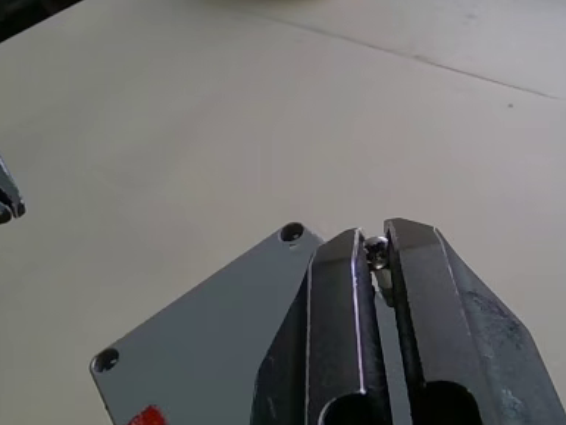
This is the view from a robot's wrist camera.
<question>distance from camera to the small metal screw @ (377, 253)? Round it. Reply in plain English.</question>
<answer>Close to 9 centimeters.</answer>
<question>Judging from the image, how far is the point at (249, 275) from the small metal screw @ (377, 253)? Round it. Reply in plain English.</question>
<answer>About 8 centimeters, straight-line.</answer>
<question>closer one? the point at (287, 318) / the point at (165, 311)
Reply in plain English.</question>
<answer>The closer one is the point at (287, 318).</answer>
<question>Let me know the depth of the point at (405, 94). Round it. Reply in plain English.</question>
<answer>Looks like 31 centimeters.</answer>
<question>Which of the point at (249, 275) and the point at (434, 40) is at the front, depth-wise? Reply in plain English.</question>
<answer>Pretty sure it's the point at (249, 275).</answer>
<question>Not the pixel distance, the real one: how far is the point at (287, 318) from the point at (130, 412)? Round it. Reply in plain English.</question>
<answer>They're about 8 centimeters apart.</answer>
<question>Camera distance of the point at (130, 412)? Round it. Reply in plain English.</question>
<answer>The depth is 14 centimeters.</answer>
